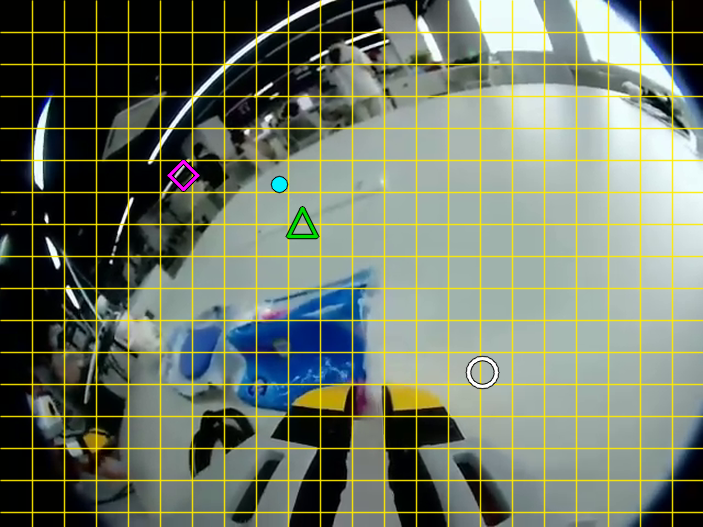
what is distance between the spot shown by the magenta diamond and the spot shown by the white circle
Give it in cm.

491.9 cm.

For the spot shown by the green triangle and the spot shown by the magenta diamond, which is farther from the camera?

The spot shown by the magenta diamond.

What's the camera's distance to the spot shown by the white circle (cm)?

10.9 cm.

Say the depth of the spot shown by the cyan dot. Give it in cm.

58.2 cm.

